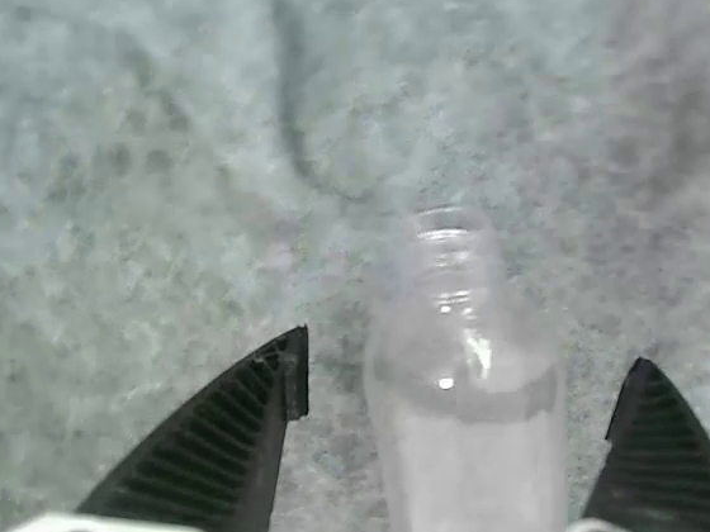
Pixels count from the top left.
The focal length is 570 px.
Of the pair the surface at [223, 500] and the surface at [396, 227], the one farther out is the surface at [396, 227].
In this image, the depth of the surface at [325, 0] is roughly 11 cm.
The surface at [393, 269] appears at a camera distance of 14 cm.
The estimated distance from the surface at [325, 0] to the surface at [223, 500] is 9 cm.
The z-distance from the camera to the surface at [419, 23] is 11 cm.
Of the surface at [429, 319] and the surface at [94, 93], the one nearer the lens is the surface at [94, 93].
